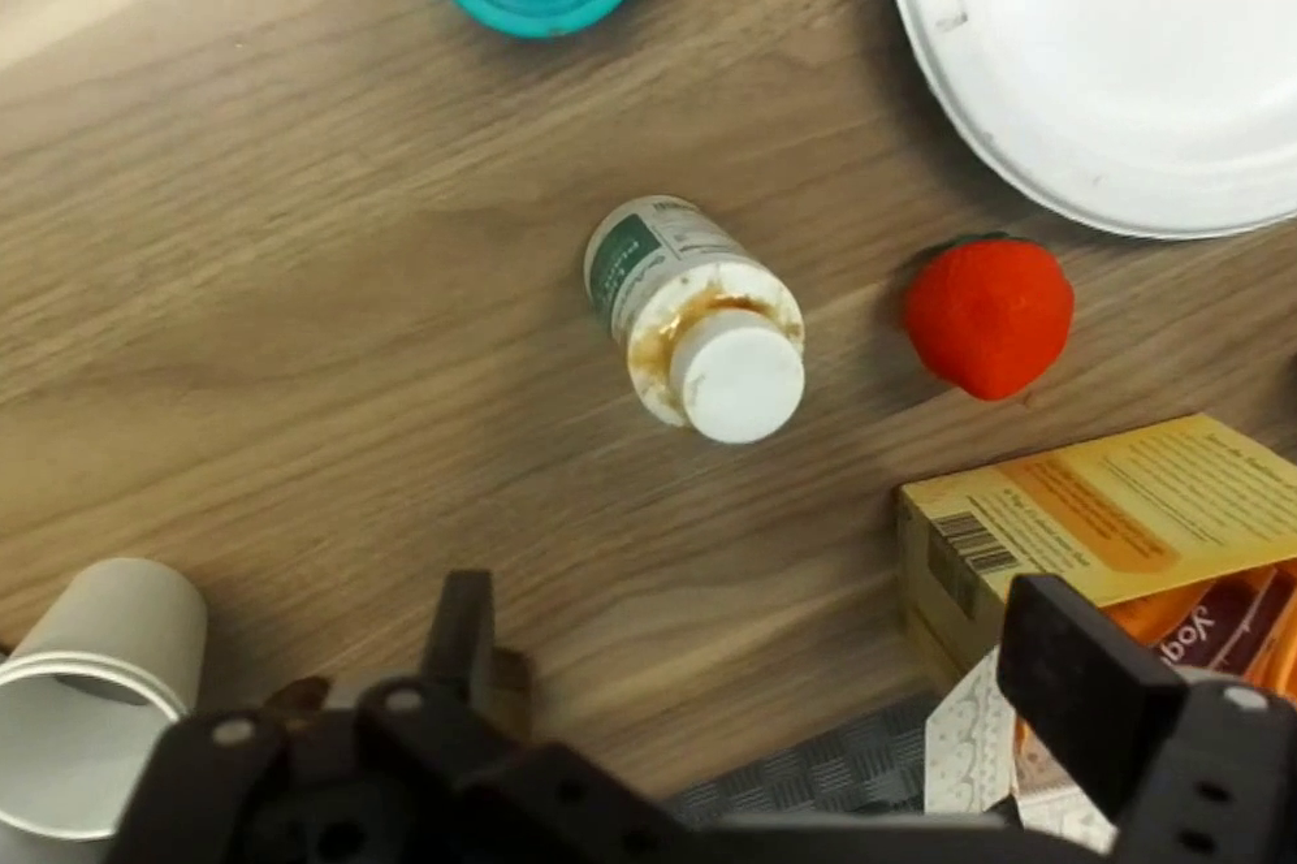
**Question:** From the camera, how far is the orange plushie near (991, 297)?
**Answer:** 26.0 cm.

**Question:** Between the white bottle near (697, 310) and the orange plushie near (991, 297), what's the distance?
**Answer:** 10.1 cm.

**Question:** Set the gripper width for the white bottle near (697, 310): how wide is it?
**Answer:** 3.8 cm.

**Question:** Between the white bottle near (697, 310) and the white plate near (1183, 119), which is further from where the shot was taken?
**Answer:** The white plate.

